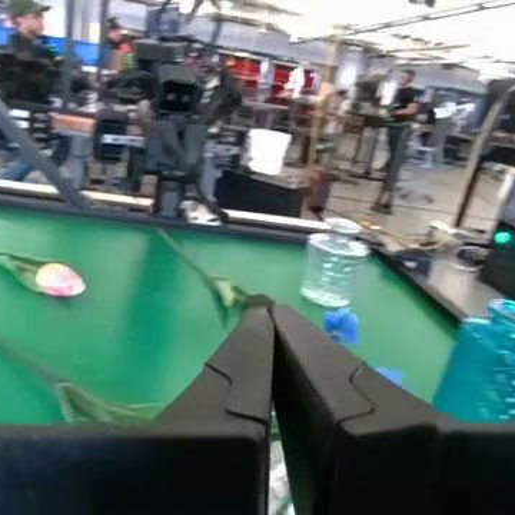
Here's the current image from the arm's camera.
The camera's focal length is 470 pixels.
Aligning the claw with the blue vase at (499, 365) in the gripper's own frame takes 6 inches right and 4 inches down.
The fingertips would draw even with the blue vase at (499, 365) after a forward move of 6 inches.
